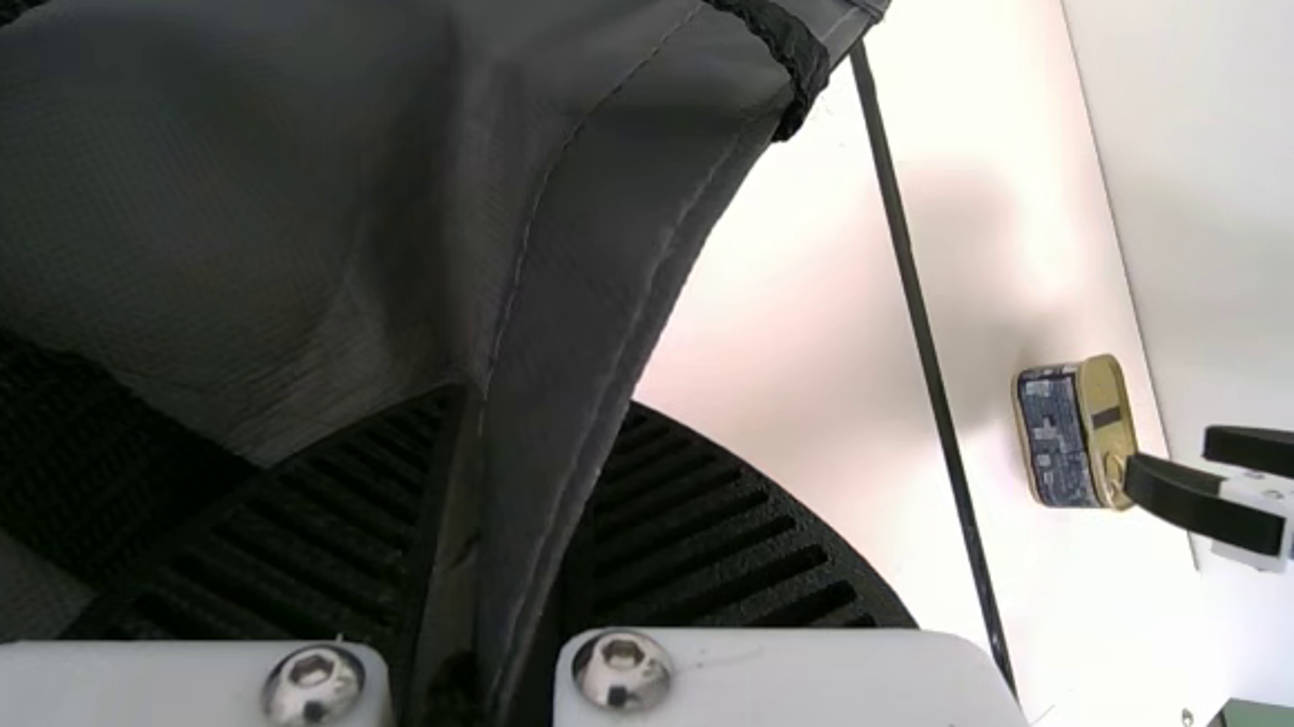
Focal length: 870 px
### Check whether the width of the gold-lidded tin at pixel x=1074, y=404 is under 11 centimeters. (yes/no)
yes

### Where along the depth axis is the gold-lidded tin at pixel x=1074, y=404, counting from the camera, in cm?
55.0 centimeters

